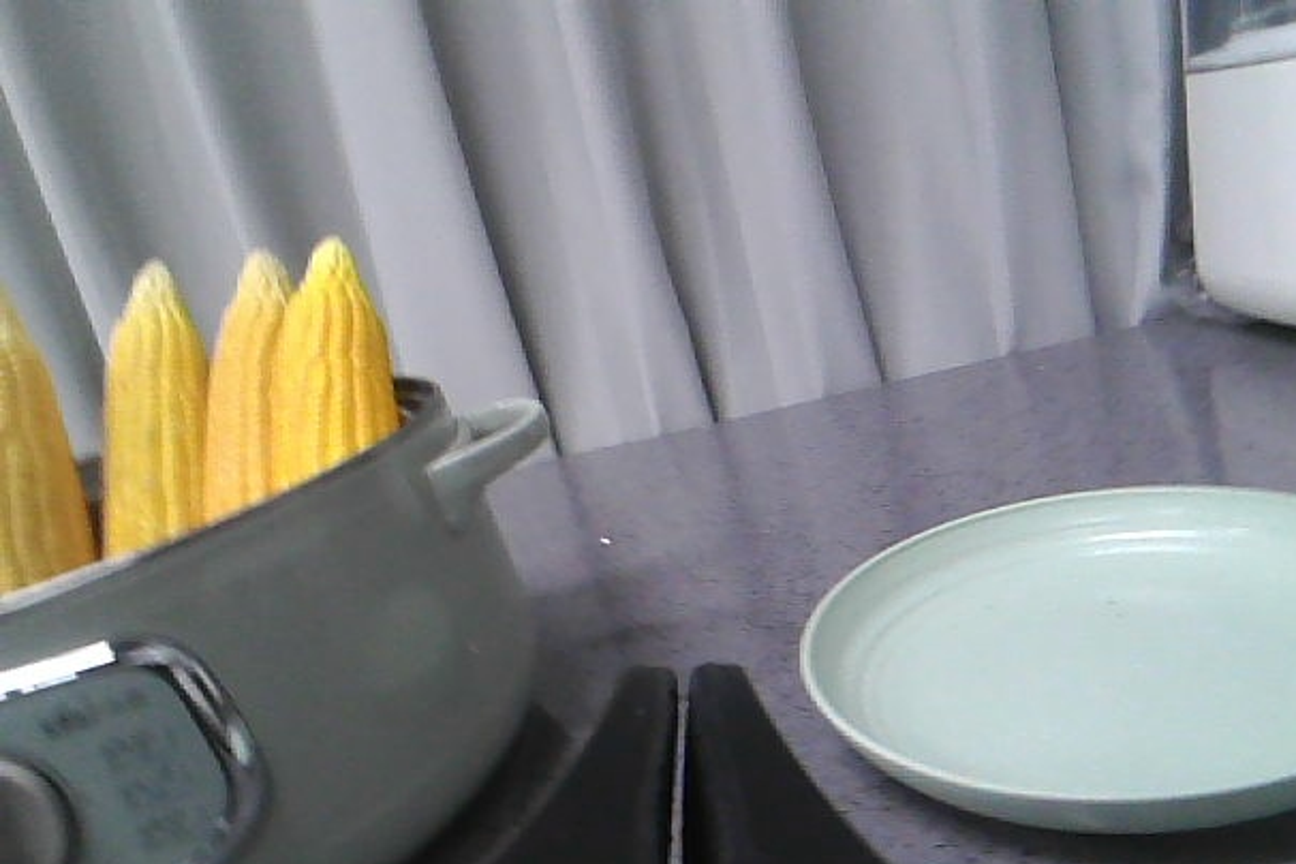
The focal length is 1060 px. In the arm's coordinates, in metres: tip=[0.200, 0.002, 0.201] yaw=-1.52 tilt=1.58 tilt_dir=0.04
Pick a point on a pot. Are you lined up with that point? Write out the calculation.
Pot: pixel (253, 706)
Going straight down, the gripper lands: below the image
Offset right in the image ≈ -0.139 m
Offset up in the image ≈ 0.158 m
Image right, in the arm's axes = (cos(yaw), sin(yaw)) = (cos(-1.52), sin(-1.52)) = (0.051, -0.999)
Image up, in the arm's axes = (-sin(yaw), cos(yaw)) = (0.999, 0.051)
Move = offset right * image right + offset up * image up = -0.139 * (0.051, -0.999) + 0.158 * (0.999, 0.051) = (0.151, 0.147) m
Goal = tip + move = (0.200, 0.002) + (0.151, 0.147) = (0.351, 0.149) m
Length of the move = sqrt(0.151^2 + 0.147^2) = 0.211 m
Lined up (within 0.02 m)? 0.211 >= 0.02, so no
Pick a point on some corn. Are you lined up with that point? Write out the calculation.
Corn: pixel (159, 364)
Going straight down, the gripper lands: below the image
Offset right in the image ≈ -0.224 m
Offset up in the image ≈ 0.347 m
Image right, in the arm's axes = (cos(yaw), sin(yaw)) = (cos(-1.52), sin(-1.52)) = (0.051, -0.999)
Image up, in the arm's axes = (-sin(yaw), cos(yaw)) = (0.999, 0.051)
Move = offset right * image right + offset up * image up = -0.224 * (0.051, -0.999) + 0.347 * (0.999, 0.051) = (0.335, 0.241) m
Goal = tip + move = (0.200, 0.002) + (0.335, 0.241) = (0.535, 0.243) m
Length of the move = sqrt(0.335^2 + 0.241^2) = 0.413 m
Lined up (within 0.02 m)? 0.413 >= 0.02, so no
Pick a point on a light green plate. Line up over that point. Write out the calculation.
Light green plate: pixel (1128, 661)
Going straight down, the gripper lands: below the image
Offset right in the image ≈ 0.114 m
Offset up in the image ≈ 0.202 m
Image right, in the arm's axes = (cos(yaw), sin(yaw)) = (cos(-1.52), sin(-1.52)) = (0.051, -0.999)
Image up, in the arm's axes = (-sin(yaw), cos(yaw)) = (0.999, 0.051)
Move = offset right * image right + offset up * image up = 0.114 * (0.051, -0.999) + 0.202 * (0.999, 0.051) = (0.208, -0.104) m
Goal = tip + move = (0.200, 0.002) + (0.208, -0.104) = (0.408, -0.102) m
Length of the move = sqrt(0.208^2 + (-0.104)^2) = 0.233 m
Already lined up (within 0.02 m)? 0.233 >= 0.02, so no
